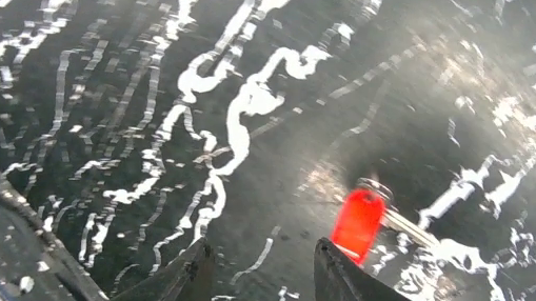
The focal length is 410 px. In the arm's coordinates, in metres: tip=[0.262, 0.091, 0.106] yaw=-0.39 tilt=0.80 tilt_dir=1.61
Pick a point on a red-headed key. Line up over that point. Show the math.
Red-headed key: at (363, 209)
Where the gripper would land: (331, 203)
Offset right in the image ~ 0.019 m
Offset up in the image ~ -0.002 m
Image right, in the arm's axes = (cos(yaw), sin(yaw)) = (cos(-0.39), sin(-0.39)) = (0.925, -0.380)
Image up, in the arm's axes = (-sin(yaw), cos(yaw)) = (0.380, 0.925)
Move = offset right * image right + offset up * image up = 0.019 * (0.925, -0.380) + (-0.002) * (0.380, 0.925) = (0.017, -0.009) m
Target = tip + move = (0.262, 0.091) + (0.017, -0.009) = (0.279, 0.082) m
Length of the move = sqrt(0.017**2 + (-0.009)**2) = 0.019 m
Lined up already (within 0.02 m)? 0.019 < 0.02, so yes
